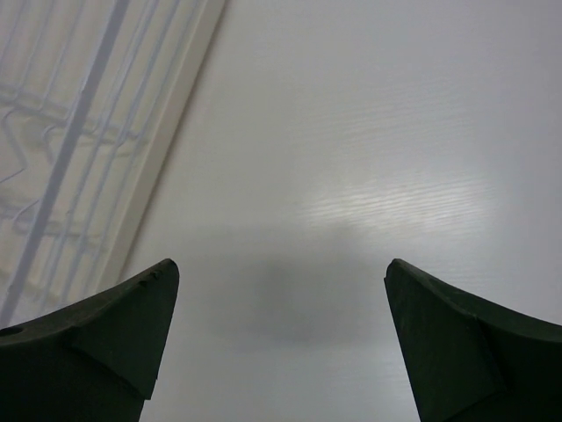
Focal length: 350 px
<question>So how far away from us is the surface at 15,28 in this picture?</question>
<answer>34.6 centimetres</answer>
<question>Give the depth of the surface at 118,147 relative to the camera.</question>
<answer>28.5 centimetres</answer>
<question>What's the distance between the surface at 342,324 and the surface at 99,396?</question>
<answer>24.5 centimetres</answer>
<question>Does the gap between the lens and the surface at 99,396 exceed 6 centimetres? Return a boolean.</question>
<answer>True</answer>
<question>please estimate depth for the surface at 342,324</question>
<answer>30.4 centimetres</answer>
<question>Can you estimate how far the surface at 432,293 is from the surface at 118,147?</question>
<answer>27.0 centimetres</answer>
